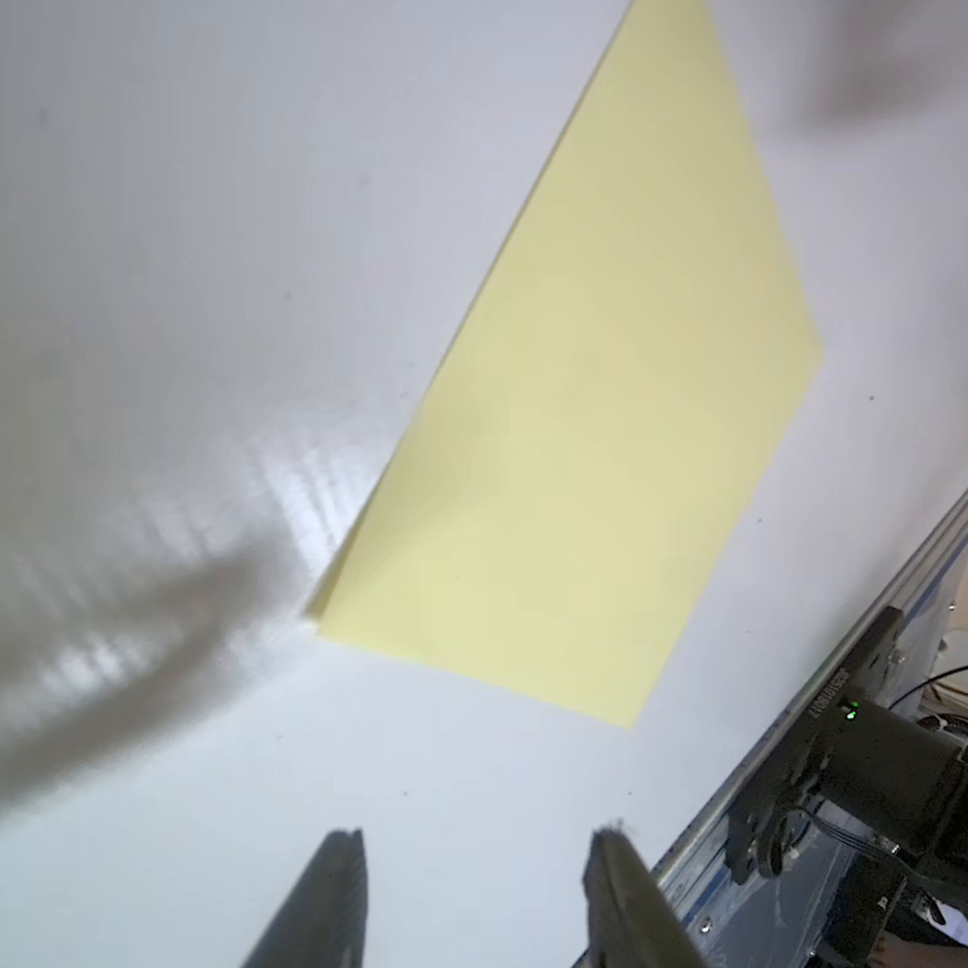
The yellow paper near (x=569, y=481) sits 82 mm from the gripper's fingertips.
